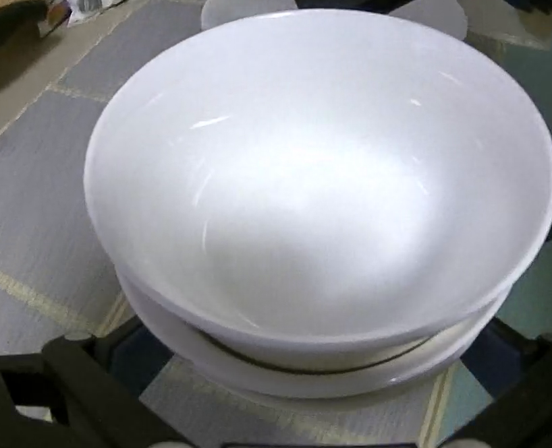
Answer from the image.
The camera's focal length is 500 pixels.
[request] Depth to the spot at x=433, y=223, please. Use mm. A rough figure will do.
[reply] About 127 millimeters from the camera.
[request] Is it the spot at x=333, y=419 or the spot at x=19, y=335 that's farther from the camera?
[reply] That would be the spot at x=19, y=335.
[request] Camera-to-spot at x=456, y=230 range (mm)? A rough figure will do.
[reply] About 121 millimeters from the camera.
[request] Tell me: the spot at x=30, y=248 or the spot at x=23, y=336, which is nearer the camera?
[reply] The spot at x=23, y=336 is the nearer one.
[request] If you stretched a string from the spot at x=30, y=248 straight to the spot at x=456, y=230, how long would it be (mm)? A rough figure will do.
[reply] Roughly 224 millimeters.
[request] Tell me the distance from the viewpoint to the spot at x=404, y=281. Use mm. A rough figure will do.
[reply] Looks like 124 millimeters.
[request] How far is the spot at x=19, y=335 away from the spot at x=333, y=419 (mm)? A rough figure will do.
[reply] Close to 153 millimeters.
